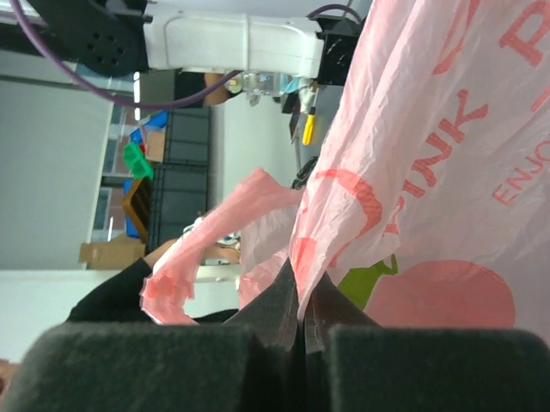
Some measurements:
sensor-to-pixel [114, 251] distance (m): 2.3
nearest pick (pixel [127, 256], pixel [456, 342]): pixel [456, 342]
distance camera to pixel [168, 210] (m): 2.4
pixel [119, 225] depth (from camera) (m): 2.5
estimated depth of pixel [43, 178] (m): 2.6
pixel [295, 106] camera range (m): 1.1
